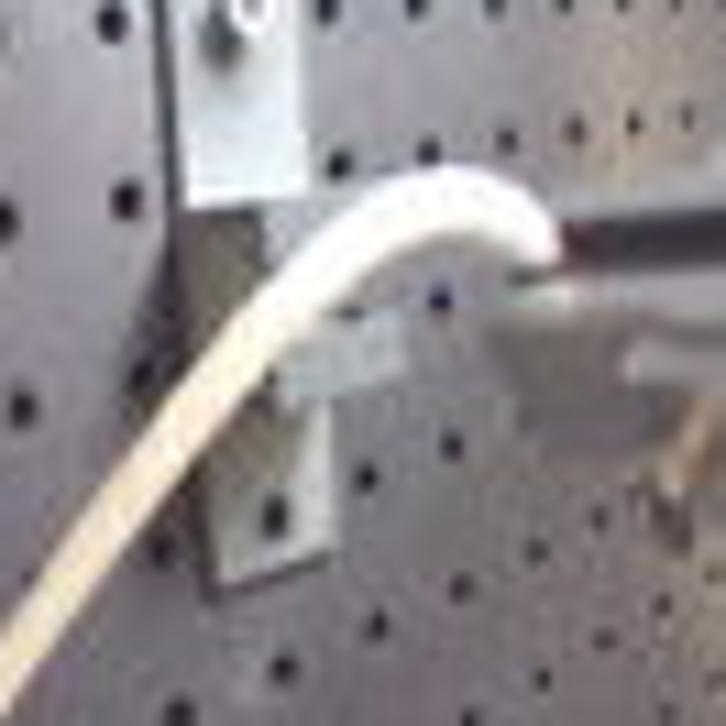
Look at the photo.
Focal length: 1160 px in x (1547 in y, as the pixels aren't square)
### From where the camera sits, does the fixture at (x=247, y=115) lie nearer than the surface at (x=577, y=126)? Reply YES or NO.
YES

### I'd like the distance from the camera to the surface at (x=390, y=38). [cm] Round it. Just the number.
24

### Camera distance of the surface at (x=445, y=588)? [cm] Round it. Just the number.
26

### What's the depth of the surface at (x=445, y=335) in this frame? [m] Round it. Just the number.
0.25

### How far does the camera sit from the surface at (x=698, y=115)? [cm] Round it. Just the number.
31

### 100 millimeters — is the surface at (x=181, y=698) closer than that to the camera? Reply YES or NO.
NO

